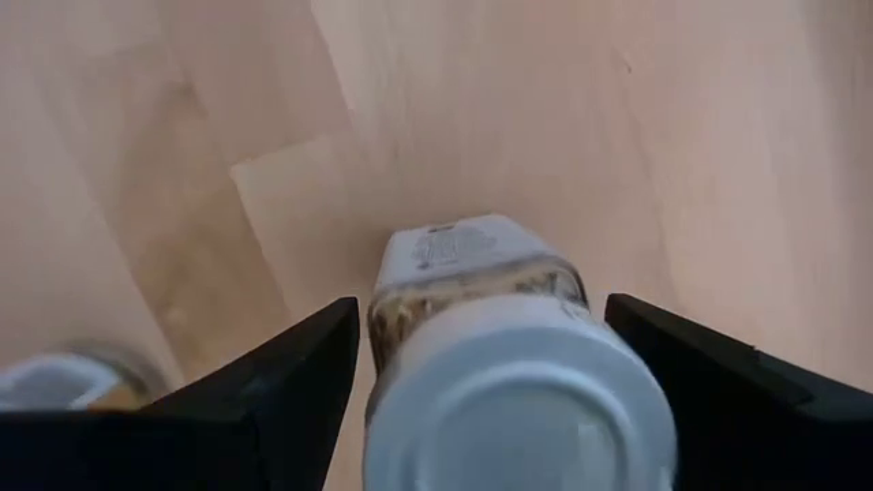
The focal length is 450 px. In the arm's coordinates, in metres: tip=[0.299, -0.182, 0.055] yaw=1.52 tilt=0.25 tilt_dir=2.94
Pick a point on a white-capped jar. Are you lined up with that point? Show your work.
White-capped jar: pixel (508, 382)
Spot straight below the gripper: (477, 321)
Gap right in the picture ≈ -0.001 m
Gap up in the picture ≈ 0.005 m (measured parallel to the ground, though from here the point appears below the landing spot)
Picture right, in the arm's axes = (cos(yaw), sin(yaw)) = (cos(1.52), sin(1.52)) = (0.051, 0.999)
Picture up, in the arm's axes = (-sin(yaw), cos(yaw)) = (-0.999, 0.051)
Move = gap right × picture right + gap up × picture up = -0.001 × (0.051, 0.999) + 0.005 × (-0.999, 0.051) = (-0.005, -0.001) m
Goal = tip + move = (0.299, -0.182) + (-0.005, -0.001) = (0.294, -0.183) m
Distance to move = √((-0.005)² + (-0.001)²) = 0.005 m
Lined up (within 0.02 m)? 0.005 < 0.02, so yes
